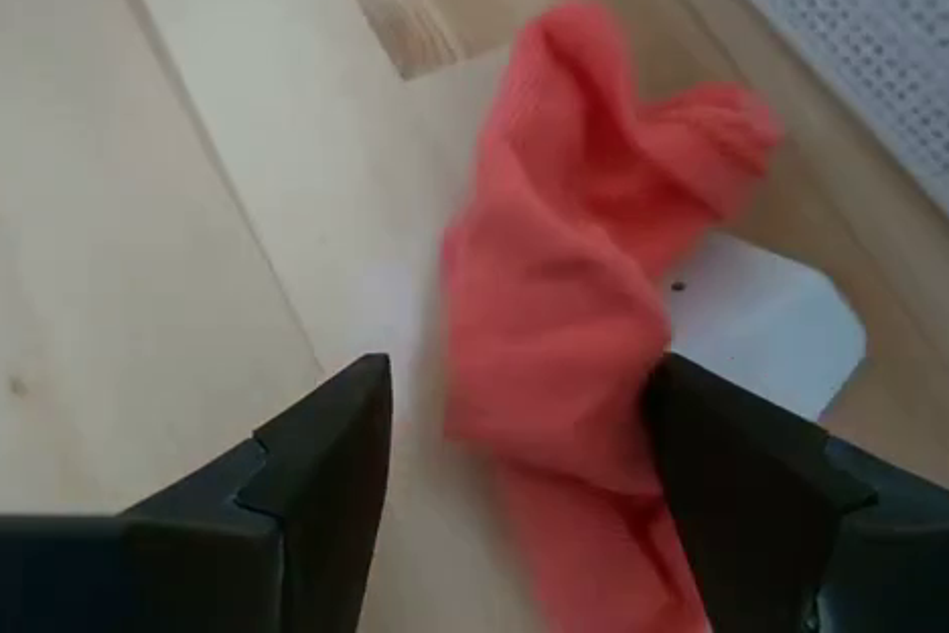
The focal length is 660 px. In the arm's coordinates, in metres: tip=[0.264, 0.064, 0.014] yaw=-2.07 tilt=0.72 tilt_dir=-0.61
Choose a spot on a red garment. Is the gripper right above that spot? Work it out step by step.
Red garment: at (576, 311)
Where the gripper would land: (516, 382)
Gap right in the picture ≈ 0.007 m
Gap up in the picture ≈ 0.008 m
Picture right, in the arm's axes = (cos(yaw), sin(yaw)) = (cos(-2.07), sin(-2.07)) = (-0.479, -0.878)
Picture up, in the arm's axes = (-sin(yaw), cos(yaw)) = (0.878, -0.479)
Move = gap right × picture right + gap up × picture up = 0.007 × (-0.479, -0.878) + 0.008 × (0.878, -0.479) = (0.004, -0.010) m
Target = tip + move = (0.264, 0.064) + (0.004, -0.010) = (0.268, 0.054) m
Length of the move = √(0.004² + (-0.010)²) = 0.011 m
Lined up (within 0.02 m)? 0.011 < 0.02, so yes
